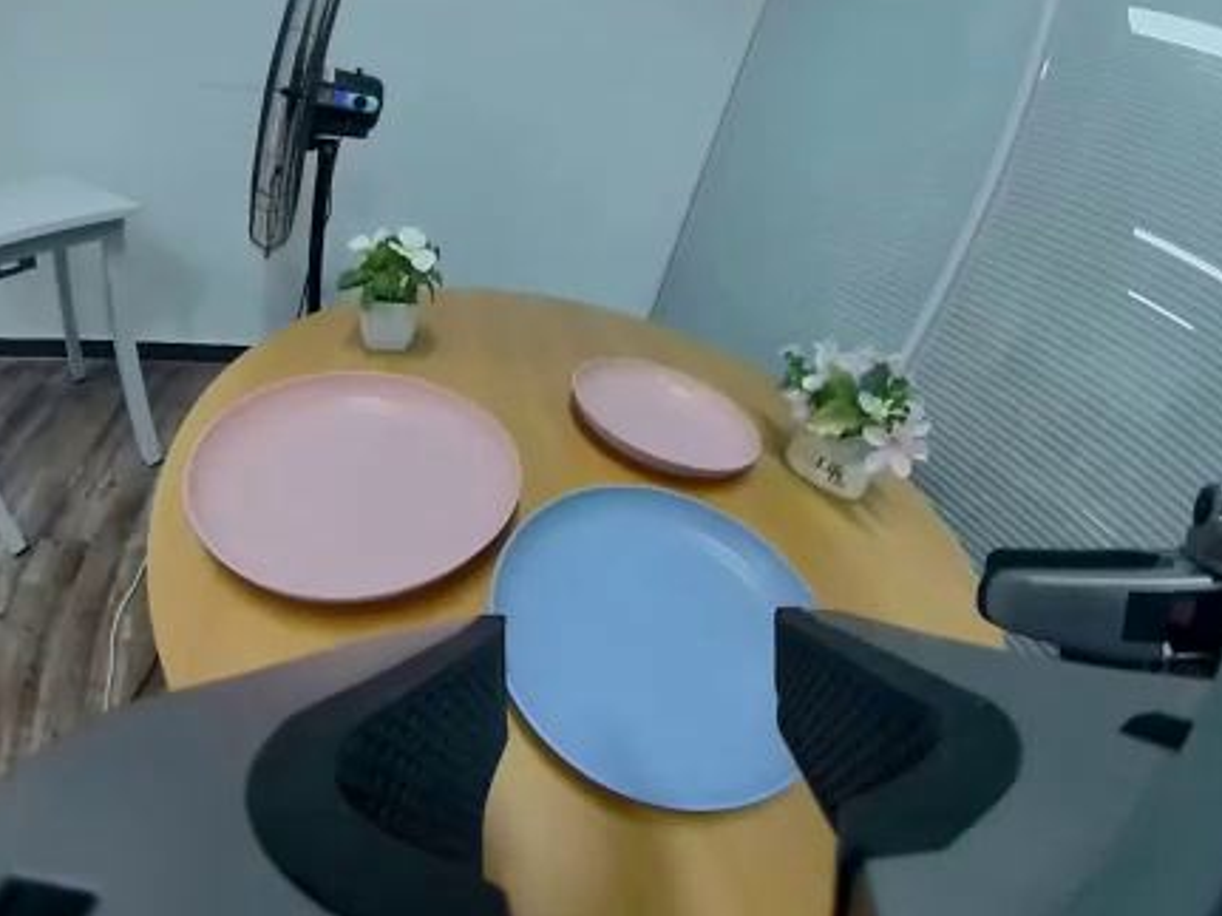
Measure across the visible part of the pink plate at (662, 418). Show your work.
Physical span ≈ 24.1 cm
Opposite edges: (575, 383), (756, 455)
Span in pixels = √((756 − 575)² + (455 − 383)²) = 195 px
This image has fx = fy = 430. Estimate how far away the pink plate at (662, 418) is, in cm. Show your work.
Depth = focal length × physical span / span in pixels = 430 × 24.1 / 195 = 53.1 cm
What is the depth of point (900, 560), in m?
0.473
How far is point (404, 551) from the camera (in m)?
0.252
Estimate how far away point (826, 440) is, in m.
0.532
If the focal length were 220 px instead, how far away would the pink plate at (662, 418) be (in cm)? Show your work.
Depth = focal length × physical span / span in pixels = 220 × 24.1 / 195 = 27.2 cm
